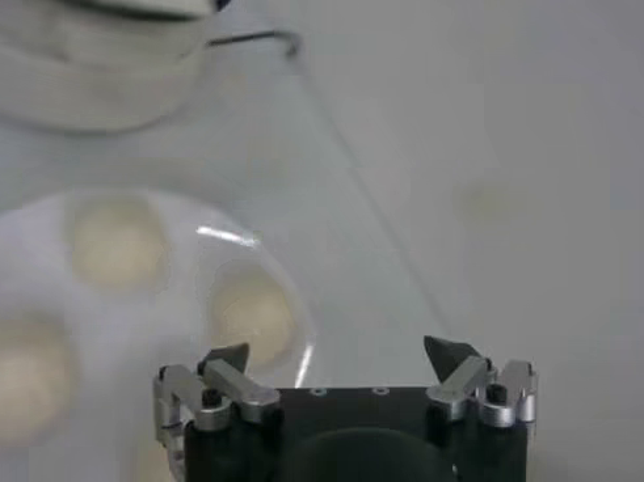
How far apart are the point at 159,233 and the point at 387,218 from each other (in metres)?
0.309

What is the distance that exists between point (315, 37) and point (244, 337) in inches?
16.88

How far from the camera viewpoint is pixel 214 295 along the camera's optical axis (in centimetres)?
40.4

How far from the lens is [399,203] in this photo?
0.575m

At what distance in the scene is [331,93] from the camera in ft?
1.996

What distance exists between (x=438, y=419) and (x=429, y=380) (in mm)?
378

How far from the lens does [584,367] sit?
468 mm

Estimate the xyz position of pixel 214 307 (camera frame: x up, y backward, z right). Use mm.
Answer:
(-61, -399, -100)

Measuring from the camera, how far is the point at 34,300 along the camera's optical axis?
323 millimetres

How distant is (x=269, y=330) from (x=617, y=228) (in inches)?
13.75

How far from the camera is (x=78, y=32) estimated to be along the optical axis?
0.304m

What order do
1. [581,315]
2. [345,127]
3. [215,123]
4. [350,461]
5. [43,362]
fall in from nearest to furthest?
[350,461] → [43,362] → [581,315] → [215,123] → [345,127]

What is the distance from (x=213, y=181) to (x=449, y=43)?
30.2 centimetres

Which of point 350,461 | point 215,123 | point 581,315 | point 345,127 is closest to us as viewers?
point 350,461

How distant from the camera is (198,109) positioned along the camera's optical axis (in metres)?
0.524

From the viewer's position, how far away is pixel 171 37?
353 mm

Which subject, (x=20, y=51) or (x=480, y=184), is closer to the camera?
(x=20, y=51)

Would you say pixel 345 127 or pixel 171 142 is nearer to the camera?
pixel 171 142

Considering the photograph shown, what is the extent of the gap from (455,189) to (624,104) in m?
0.182

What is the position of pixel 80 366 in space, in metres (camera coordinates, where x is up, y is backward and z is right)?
(-0.095, -0.322, -0.183)

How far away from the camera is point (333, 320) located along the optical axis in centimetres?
47.1

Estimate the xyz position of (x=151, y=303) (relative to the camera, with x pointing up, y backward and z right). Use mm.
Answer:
(-54, -373, -148)

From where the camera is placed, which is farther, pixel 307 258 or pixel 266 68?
pixel 266 68
